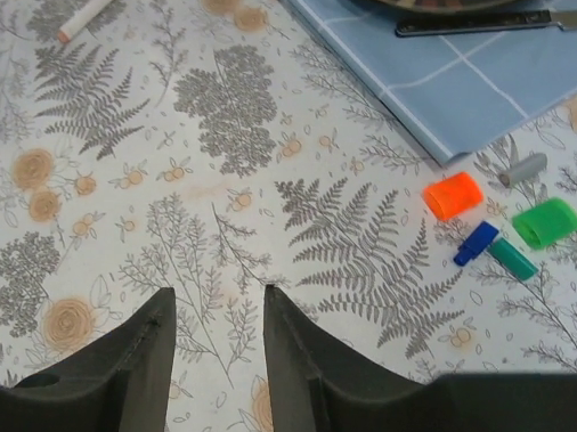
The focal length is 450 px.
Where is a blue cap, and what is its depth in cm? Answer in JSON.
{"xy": [486, 233], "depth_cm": 29.6}
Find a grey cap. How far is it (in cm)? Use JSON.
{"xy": [534, 164], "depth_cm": 30.9}
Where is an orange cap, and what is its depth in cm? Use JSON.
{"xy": [449, 196], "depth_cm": 30.8}
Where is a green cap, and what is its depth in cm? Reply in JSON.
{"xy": [549, 221], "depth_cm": 29.1}
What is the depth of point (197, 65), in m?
0.40
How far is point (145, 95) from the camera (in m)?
0.40
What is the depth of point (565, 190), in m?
0.31
